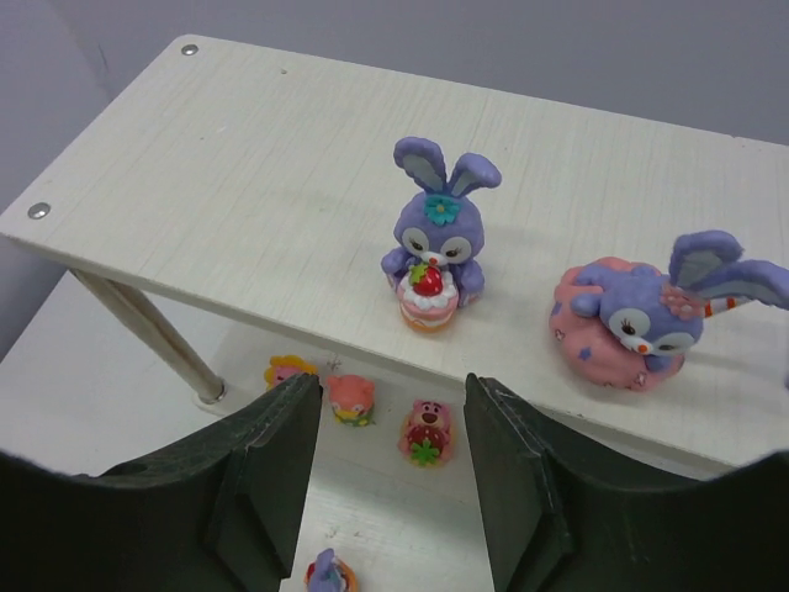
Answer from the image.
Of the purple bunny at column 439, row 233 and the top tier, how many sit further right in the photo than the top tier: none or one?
one
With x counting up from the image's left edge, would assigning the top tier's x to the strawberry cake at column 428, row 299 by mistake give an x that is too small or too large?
too small
